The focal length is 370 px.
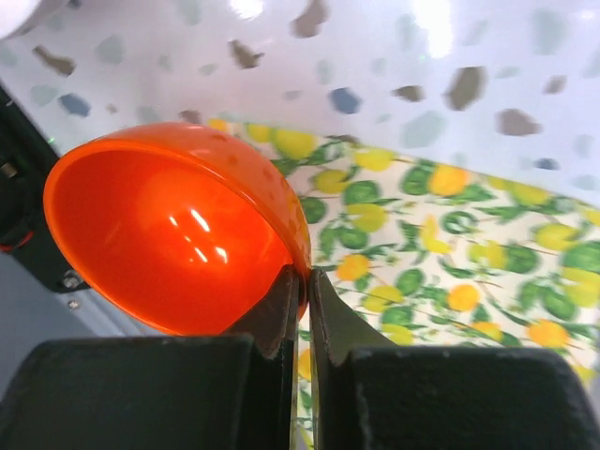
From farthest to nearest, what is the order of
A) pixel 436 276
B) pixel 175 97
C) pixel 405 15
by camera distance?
pixel 436 276
pixel 175 97
pixel 405 15

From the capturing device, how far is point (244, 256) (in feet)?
0.59

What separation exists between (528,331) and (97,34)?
30.1 centimetres

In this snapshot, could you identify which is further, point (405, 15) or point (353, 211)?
point (353, 211)

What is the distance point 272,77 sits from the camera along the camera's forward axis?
0.18 metres

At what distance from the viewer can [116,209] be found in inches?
6.11

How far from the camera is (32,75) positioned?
0.19 m

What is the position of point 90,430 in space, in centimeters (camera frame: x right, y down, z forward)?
(-1.8, 1.6, 3.0)

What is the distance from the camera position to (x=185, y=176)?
0.528 feet

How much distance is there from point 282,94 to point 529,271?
0.18 meters

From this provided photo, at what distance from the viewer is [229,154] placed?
0.387 ft

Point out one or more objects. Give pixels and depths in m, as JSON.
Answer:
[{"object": "lemon-print cloth", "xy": [450, 244], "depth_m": 0.231}, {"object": "red-orange bowl", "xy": [169, 225], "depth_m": 0.172}]

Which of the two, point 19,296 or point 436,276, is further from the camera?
point 19,296

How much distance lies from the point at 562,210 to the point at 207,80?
204 millimetres

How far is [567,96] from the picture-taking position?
6.89 inches

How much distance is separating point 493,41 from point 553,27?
2.4cm

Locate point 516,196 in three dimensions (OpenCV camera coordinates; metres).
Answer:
(0.117, -0.019, 0.205)

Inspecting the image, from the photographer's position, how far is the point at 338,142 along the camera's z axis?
0.646 feet
